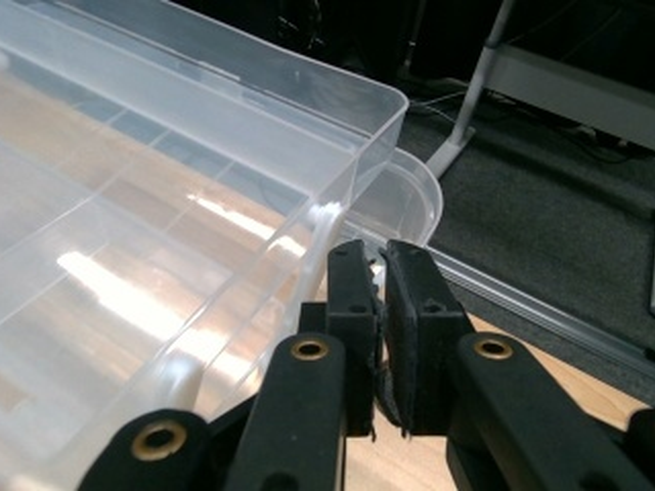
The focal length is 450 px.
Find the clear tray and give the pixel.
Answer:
[160, 185]

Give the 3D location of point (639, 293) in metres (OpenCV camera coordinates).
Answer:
(0.877, 0.135, 1.218)

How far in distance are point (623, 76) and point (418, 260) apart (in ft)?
5.68

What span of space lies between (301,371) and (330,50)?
1.89m

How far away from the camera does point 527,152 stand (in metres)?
1.60

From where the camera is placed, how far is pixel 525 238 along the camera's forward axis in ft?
4.32

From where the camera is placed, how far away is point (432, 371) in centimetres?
7.8

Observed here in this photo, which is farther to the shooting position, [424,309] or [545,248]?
[545,248]

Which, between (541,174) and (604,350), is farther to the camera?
(541,174)

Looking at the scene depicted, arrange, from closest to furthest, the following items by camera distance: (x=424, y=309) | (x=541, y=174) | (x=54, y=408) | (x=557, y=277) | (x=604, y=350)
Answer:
(x=424, y=309)
(x=54, y=408)
(x=604, y=350)
(x=557, y=277)
(x=541, y=174)

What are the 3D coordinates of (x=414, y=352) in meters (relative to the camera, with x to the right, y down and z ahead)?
(0.015, 0.019, 0.078)

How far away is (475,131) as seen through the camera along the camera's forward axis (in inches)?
65.09

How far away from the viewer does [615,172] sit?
5.149ft

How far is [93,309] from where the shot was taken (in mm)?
262

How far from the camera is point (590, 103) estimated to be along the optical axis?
1265 millimetres

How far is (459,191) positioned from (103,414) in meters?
1.35

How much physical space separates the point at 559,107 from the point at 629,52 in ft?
1.09

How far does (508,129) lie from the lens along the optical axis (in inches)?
66.42
